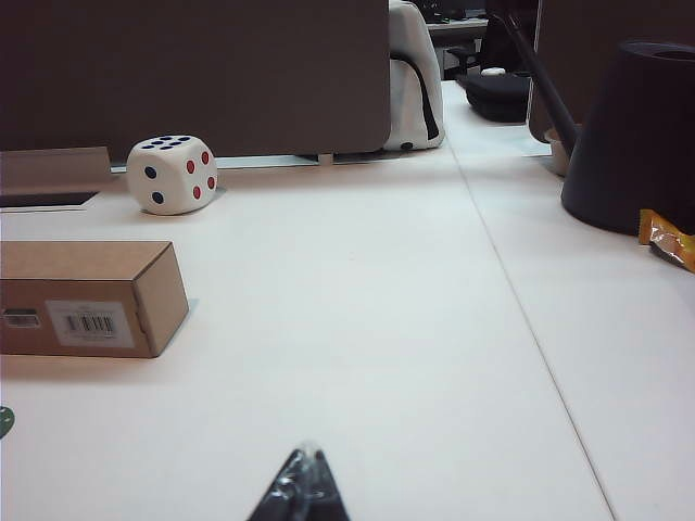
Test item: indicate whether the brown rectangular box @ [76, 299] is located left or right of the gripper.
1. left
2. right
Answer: 1
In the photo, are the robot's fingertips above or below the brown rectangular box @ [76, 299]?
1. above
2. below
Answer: 2
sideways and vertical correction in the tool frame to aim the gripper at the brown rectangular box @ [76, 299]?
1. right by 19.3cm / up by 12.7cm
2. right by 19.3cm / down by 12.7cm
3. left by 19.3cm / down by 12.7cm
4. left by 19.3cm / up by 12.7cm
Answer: 3
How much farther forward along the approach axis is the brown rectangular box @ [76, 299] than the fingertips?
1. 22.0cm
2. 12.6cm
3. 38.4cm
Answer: 1
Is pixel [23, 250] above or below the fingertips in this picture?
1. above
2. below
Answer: 1
